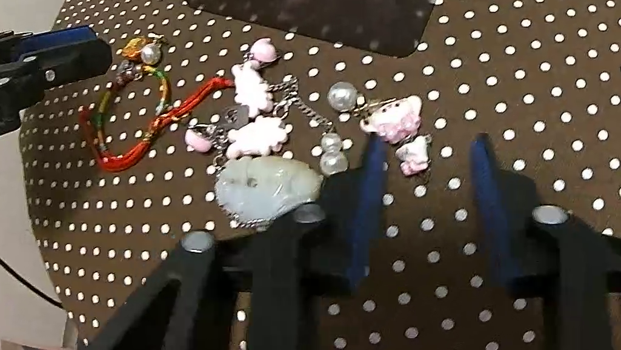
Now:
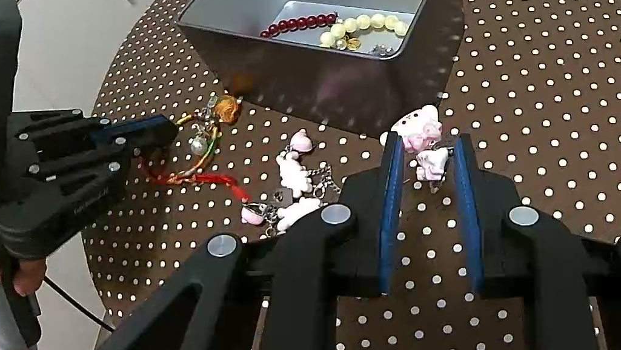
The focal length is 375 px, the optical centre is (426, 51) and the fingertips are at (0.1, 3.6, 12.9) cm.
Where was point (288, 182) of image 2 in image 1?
[243, 98]
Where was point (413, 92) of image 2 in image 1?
out of view
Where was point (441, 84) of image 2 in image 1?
out of view
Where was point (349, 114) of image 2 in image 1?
[324, 20]
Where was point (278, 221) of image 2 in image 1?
[228, 145]
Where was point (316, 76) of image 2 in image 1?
out of view
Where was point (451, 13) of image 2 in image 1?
out of view
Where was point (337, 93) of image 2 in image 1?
out of view
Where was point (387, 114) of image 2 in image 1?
[370, 20]
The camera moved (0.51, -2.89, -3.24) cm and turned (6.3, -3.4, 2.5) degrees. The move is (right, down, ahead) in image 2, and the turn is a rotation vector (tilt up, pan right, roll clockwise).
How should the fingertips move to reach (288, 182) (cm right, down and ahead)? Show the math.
In image 1: (243, 98)
Lens distortion: too large to triangulate
Depth by eye ~ 17.4 cm
Right of the camera ~ -7.1 cm
Down from the camera ~ 6.7 cm
Offset = (right, down, depth) - fingertips = (-7.1, 6.7, 17.4) - (0.1, 3.6, 12.9) = (-7.2, 3.1, 4.5) cm
Would the fingertips close on that exact spot? no
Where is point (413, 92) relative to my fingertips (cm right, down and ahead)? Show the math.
In image 1: out of view, so can't triangulate
Depth by eye ~ 16.0 cm
Right of the camera = (x - centre x) * depth / focal length = (413 - 426) * 16.0 / 375 = -0.6 cm
Down from the camera = (y - centre y) * depth / focal length = (92 - 51) * 16.0 / 375 = 1.7 cm
Offset = (right, down, depth) - fingertips = (-0.6, 1.7, 16.0) - (0.1, 3.6, 12.9) = (-0.7, -1.9, 3.1) cm
Would the fingertips close on that exact spot? no
